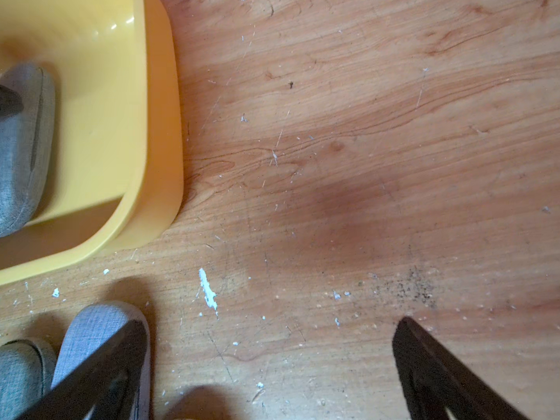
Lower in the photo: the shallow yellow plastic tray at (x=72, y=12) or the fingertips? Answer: the fingertips
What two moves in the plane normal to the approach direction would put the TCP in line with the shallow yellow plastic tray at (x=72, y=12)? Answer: 8 inches left / 4 inches up
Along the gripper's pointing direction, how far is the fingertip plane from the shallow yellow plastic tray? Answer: 9 inches
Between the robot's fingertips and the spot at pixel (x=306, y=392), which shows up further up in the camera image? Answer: the robot's fingertips
